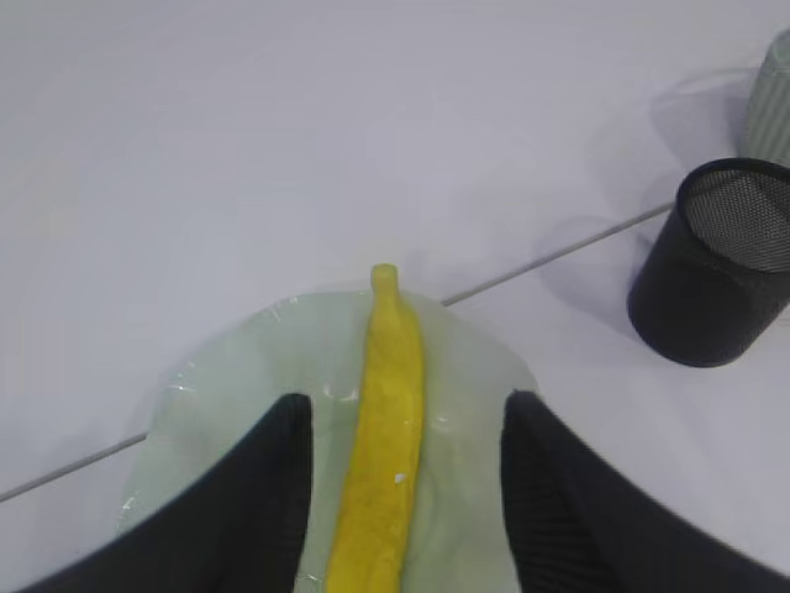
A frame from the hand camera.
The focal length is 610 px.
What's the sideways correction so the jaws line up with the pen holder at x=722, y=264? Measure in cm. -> right by 16.1cm
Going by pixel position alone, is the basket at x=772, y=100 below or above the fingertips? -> above
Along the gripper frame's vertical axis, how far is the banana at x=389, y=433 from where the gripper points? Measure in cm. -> down by 11.9cm
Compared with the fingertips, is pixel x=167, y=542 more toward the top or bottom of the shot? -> bottom
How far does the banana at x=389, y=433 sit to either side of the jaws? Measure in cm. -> left by 0.7cm
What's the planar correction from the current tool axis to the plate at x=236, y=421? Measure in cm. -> left by 9.5cm, down by 13.1cm
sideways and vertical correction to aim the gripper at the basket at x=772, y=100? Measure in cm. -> right by 24.7cm, up by 3.5cm
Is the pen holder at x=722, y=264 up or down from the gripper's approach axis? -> down
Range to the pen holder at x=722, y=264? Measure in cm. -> roughly 30.8cm
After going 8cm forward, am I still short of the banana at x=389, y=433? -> yes
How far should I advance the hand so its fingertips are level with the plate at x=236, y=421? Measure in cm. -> roughly 19.5cm
